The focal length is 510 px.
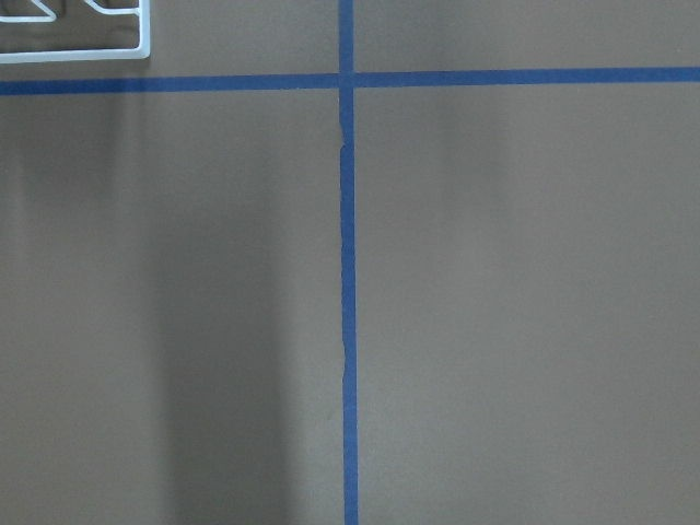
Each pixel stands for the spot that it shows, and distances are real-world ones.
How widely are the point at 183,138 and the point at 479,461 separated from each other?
305 mm

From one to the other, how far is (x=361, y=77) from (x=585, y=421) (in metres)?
0.28

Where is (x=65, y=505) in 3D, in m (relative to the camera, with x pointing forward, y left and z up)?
(0.361, 0.205, -0.176)

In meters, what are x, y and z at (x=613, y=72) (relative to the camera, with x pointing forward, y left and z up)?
(0.340, -0.176, 0.127)

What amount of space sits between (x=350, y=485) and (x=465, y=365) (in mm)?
117

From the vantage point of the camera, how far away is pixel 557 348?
350mm

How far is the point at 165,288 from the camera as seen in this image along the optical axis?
35.3 centimetres

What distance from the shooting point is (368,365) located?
1.158 feet

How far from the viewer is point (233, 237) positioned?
0.35 metres

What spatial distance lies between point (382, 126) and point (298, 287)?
0.12 meters

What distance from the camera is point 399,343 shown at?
0.35m

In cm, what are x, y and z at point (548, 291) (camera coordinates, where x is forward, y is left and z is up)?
(34.8, -13.6, -2.1)

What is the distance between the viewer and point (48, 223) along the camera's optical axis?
0.35 meters

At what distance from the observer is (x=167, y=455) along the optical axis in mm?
358

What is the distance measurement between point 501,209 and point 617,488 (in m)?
0.21

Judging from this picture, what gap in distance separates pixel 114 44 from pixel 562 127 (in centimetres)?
31.0

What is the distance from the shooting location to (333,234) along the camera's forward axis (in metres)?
0.35

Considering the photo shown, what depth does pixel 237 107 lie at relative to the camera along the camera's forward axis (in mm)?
345
